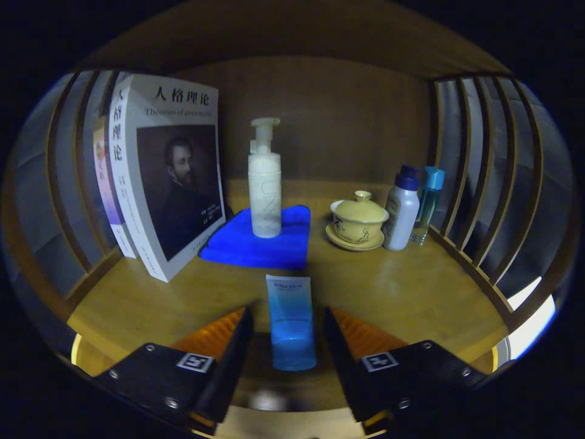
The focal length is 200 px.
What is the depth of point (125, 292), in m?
0.170
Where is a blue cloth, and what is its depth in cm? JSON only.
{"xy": [234, 247], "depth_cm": 24.1}
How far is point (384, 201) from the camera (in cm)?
35.2
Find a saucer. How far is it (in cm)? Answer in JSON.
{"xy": [358, 247], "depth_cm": 25.1}
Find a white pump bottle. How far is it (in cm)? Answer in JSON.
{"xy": [264, 159], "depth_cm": 22.2}
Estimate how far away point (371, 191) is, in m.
0.344
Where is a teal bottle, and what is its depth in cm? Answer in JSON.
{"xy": [434, 174], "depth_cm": 22.2}
